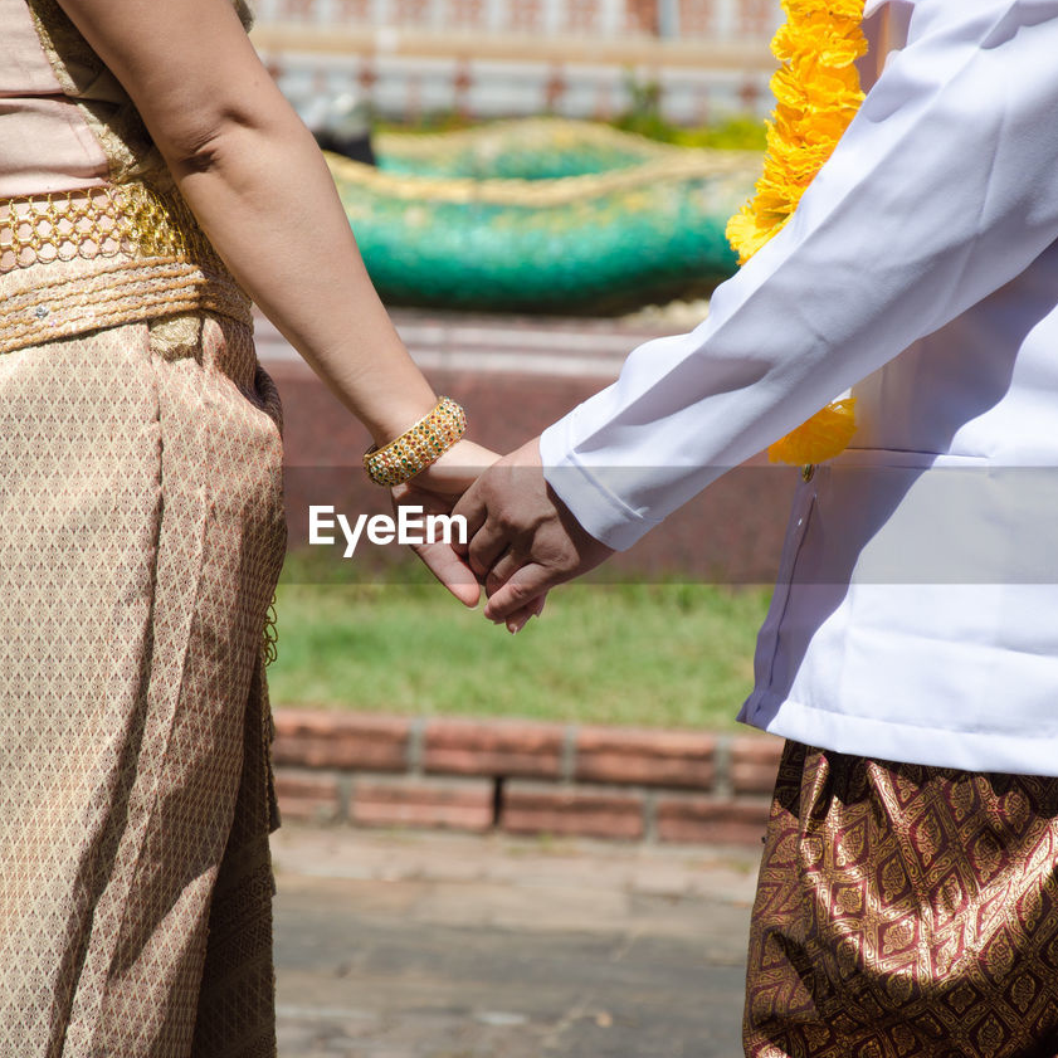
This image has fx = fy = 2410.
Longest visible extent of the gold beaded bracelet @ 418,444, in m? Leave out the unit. 0.07
